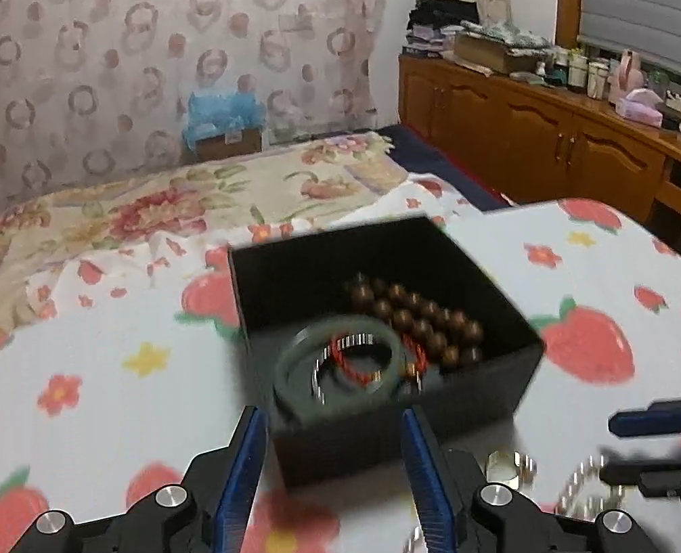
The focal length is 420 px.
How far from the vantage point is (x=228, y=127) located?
5.880 feet

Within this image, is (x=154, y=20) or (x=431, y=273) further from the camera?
(x=154, y=20)

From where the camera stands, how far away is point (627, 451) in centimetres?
17.9

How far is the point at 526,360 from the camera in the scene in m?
0.169

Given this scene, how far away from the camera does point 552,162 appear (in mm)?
1387

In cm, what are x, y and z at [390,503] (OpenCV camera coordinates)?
(2.4, 10.3, 16.9)

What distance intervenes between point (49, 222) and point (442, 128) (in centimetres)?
176.3

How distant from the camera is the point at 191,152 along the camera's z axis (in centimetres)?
191.4

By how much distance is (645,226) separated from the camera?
108.8 cm

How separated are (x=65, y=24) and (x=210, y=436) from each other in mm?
1995

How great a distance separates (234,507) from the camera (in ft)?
0.251

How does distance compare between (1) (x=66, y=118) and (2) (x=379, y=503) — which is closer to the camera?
(2) (x=379, y=503)

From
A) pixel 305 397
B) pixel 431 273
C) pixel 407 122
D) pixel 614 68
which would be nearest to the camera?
pixel 305 397

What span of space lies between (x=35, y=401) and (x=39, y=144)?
192.0 cm

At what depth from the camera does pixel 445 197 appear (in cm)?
100.9

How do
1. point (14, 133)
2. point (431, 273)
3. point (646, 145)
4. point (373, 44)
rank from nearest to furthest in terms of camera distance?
point (431, 273), point (646, 145), point (14, 133), point (373, 44)

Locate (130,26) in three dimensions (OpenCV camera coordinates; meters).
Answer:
(-0.925, -1.146, 1.450)

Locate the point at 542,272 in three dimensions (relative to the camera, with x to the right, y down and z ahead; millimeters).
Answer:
(165, -6, 313)

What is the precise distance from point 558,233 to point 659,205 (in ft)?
3.586

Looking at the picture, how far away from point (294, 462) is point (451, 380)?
7.2cm

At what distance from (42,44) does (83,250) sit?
1.261m

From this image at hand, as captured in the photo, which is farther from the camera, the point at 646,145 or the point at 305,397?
the point at 646,145

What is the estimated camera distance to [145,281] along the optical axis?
74.7cm
